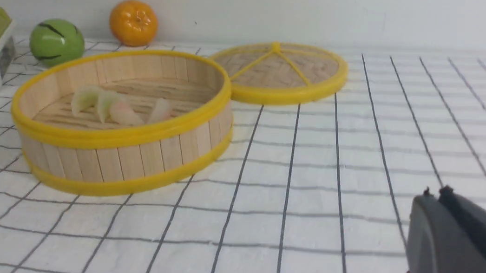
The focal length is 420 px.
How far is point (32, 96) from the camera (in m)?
0.46
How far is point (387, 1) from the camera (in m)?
0.73
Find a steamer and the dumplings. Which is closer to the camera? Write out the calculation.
Steamer: at (125, 134), depth ~ 37.2 cm
Dumplings: at (114, 108), depth ~ 45.9 cm
Compare the depths: 37.2 < 45.9
Answer: steamer
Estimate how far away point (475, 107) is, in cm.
54.9
